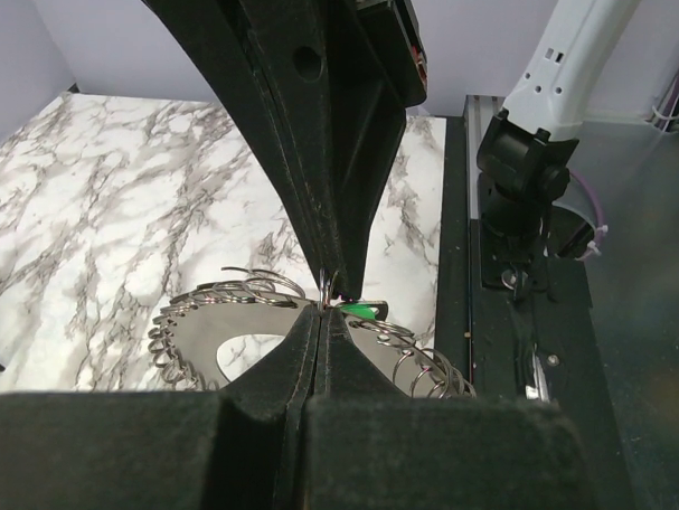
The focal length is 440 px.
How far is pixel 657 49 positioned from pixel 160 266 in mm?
741

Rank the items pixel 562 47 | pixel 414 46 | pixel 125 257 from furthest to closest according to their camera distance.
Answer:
1. pixel 125 257
2. pixel 562 47
3. pixel 414 46

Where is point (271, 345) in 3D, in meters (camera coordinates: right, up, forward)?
(-0.069, -0.091, 0.444)

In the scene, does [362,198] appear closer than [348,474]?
No

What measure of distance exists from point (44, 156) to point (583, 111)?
743 mm

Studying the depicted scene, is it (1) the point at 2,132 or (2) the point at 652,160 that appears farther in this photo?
(1) the point at 2,132

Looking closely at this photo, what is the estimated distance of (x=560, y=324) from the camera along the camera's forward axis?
0.44 m

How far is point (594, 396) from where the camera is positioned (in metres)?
0.39

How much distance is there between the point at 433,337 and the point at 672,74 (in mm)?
562

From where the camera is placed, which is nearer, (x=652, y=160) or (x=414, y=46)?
(x=414, y=46)

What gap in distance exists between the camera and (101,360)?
439 mm

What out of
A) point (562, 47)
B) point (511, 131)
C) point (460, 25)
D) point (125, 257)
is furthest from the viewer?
point (460, 25)

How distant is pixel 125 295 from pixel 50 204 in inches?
8.93

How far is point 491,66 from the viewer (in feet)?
2.29

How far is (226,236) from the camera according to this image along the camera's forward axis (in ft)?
1.81

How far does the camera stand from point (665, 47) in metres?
0.62

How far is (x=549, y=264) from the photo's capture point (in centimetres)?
49.8

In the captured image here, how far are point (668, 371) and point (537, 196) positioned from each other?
0.677 feet

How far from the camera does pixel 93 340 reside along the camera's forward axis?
45.4cm

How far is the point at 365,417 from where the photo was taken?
0.03m

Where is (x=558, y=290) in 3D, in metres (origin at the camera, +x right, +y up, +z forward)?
(0.239, -0.038, 0.474)

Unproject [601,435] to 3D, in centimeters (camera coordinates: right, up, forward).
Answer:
(22.6, -15.6, 37.0)

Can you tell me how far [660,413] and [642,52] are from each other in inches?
20.41
